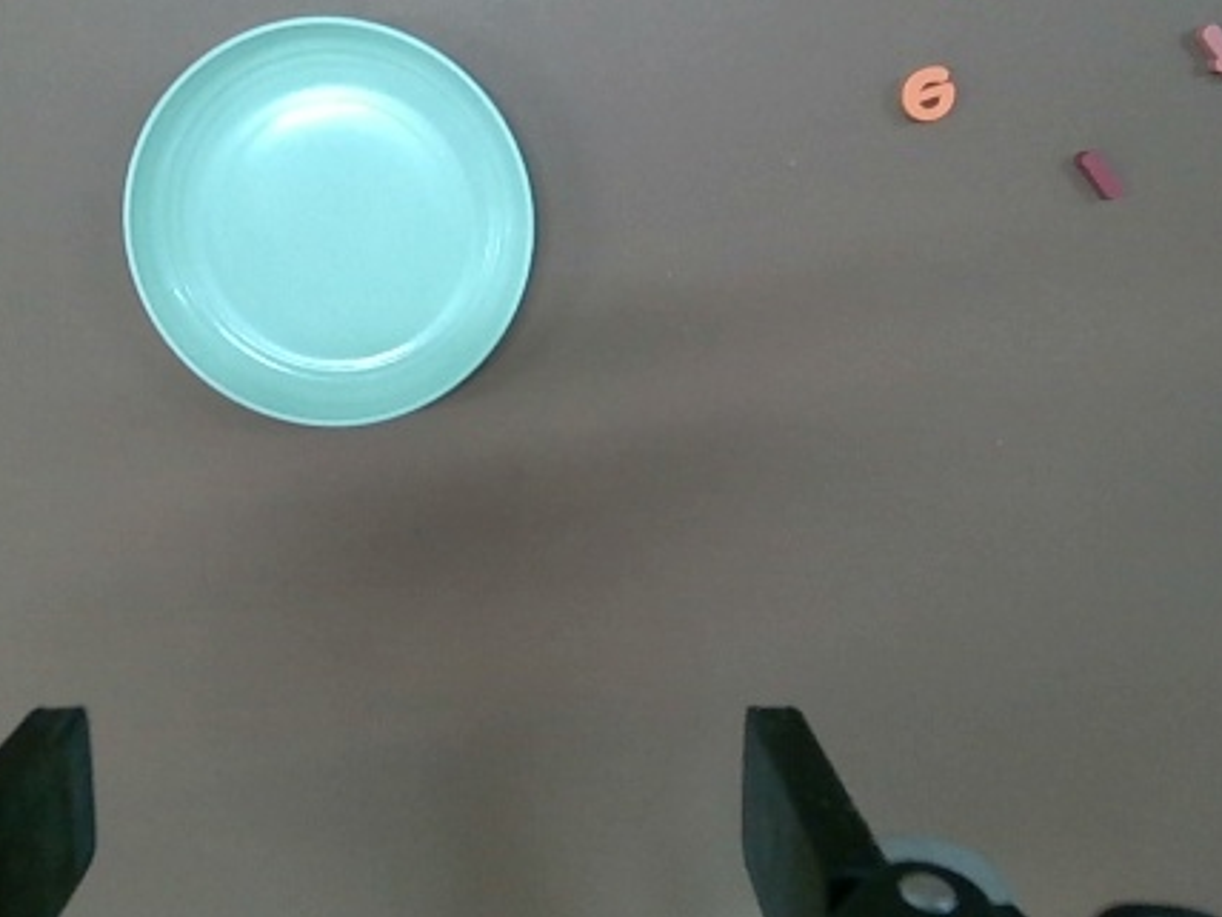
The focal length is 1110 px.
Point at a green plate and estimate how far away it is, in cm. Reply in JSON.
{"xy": [326, 212], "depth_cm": 54.9}
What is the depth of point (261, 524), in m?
0.586
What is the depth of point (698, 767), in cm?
61.2
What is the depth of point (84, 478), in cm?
58.2
